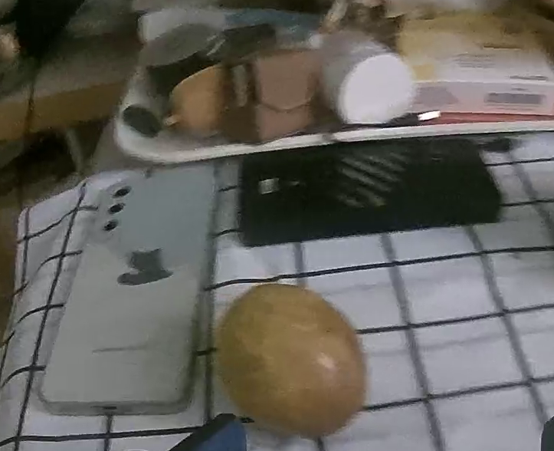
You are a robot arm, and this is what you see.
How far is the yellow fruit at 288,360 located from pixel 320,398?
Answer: Going straight from the yellow fruit at 288,360 to pixel 320,398 covers 1.8 centimeters.
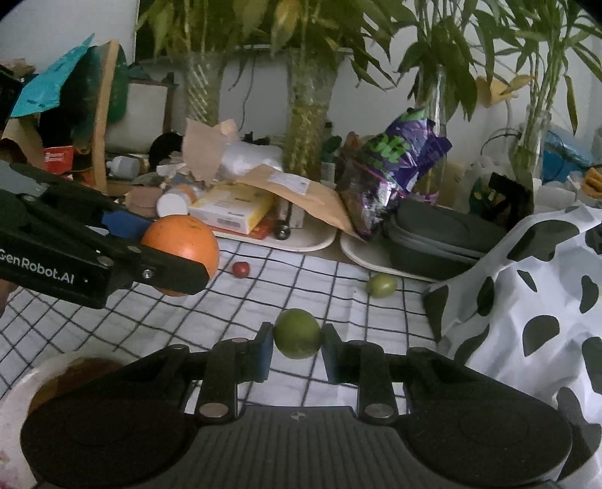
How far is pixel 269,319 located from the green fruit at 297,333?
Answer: Going straight from pixel 269,319 to the green fruit at 297,333 covers 16.4 centimeters.
